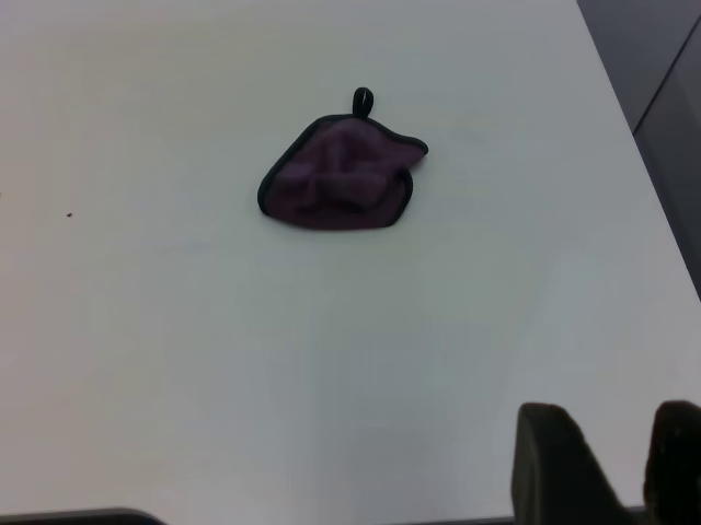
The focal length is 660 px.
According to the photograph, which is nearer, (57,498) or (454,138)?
(57,498)

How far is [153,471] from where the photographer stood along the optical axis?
470mm

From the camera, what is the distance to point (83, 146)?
2.060ft

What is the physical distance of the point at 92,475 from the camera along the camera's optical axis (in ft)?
1.537

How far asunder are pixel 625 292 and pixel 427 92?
0.910 feet

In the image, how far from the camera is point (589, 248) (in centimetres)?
58.3

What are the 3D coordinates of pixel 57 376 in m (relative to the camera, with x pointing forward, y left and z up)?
(0.506, 0.216, -0.082)

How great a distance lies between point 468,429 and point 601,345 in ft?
0.438

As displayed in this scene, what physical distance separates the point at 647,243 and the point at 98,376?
470mm

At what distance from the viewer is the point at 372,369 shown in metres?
0.516

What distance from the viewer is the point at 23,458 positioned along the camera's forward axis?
1.553 ft

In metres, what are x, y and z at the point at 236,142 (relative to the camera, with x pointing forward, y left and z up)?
(0.636, 0.103, 0.120)

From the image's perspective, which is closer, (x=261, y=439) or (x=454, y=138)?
(x=261, y=439)

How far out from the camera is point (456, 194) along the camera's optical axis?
612 millimetres

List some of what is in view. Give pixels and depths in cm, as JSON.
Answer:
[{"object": "rag", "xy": [335, 176], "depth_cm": 56.7}]

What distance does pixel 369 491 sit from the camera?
1.530 ft

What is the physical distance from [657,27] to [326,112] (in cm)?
45.2

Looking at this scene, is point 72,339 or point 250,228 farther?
point 250,228
